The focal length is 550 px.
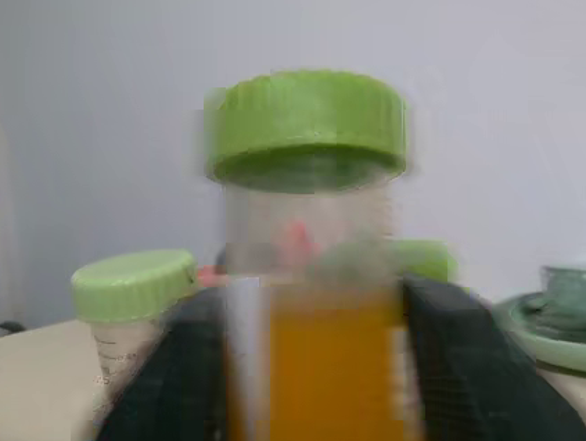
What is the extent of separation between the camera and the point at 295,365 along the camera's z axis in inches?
3.16

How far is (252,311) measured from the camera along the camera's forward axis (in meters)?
0.08

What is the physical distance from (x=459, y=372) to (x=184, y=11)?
813 millimetres

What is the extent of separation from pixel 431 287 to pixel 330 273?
0.063 ft

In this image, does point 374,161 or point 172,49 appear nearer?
point 374,161

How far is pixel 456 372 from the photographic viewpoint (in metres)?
0.07

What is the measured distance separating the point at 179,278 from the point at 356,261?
8.5 cm

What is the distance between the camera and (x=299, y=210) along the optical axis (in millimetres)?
79

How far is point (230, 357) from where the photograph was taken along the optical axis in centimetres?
8.1

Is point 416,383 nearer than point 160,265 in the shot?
Yes

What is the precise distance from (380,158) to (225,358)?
0.126 feet

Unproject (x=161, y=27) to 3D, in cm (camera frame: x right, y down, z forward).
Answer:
(-19.5, -28.5, 82.1)

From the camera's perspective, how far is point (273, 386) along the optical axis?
0.08m

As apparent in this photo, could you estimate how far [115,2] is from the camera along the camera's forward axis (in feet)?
2.85

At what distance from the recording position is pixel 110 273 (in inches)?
6.04

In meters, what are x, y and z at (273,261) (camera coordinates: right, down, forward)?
(-0.003, 0.006, 0.082)
